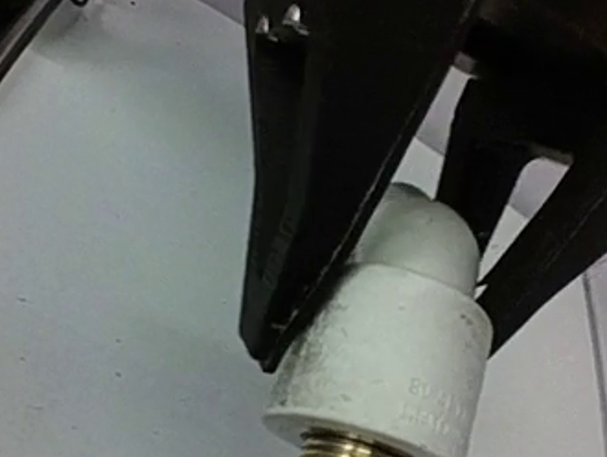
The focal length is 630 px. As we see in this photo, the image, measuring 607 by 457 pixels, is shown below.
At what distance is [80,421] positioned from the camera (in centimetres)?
33.0

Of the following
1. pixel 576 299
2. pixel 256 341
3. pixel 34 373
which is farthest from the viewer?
pixel 576 299

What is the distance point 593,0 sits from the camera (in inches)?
3.67

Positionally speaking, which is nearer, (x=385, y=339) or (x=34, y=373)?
(x=385, y=339)

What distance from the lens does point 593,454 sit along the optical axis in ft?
2.02

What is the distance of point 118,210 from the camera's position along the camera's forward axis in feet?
1.38

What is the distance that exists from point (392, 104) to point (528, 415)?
56.3 cm

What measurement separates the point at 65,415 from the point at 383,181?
29.3 centimetres

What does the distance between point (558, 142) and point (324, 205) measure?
0.193 feet

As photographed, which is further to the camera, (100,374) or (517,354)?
(517,354)

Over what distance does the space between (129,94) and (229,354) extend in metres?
0.22

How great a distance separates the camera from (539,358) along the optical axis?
2.092 ft

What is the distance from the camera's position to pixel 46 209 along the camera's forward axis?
1.270ft

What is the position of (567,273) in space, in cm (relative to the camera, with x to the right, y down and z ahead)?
(5.3, 0.8, 12.1)

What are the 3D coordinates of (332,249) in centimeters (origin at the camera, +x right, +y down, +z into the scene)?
(0.5, 0.3, 10.4)

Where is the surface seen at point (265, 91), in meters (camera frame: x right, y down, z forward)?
(-0.008, -0.028, 0.127)

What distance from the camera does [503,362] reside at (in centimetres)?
59.3

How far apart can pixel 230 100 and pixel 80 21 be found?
149mm

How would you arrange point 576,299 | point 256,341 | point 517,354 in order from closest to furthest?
1. point 256,341
2. point 517,354
3. point 576,299

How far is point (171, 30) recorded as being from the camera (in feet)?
1.82

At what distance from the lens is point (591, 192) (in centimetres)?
11.5

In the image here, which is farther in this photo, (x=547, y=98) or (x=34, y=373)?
(x=34, y=373)

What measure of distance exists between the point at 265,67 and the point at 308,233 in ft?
0.14
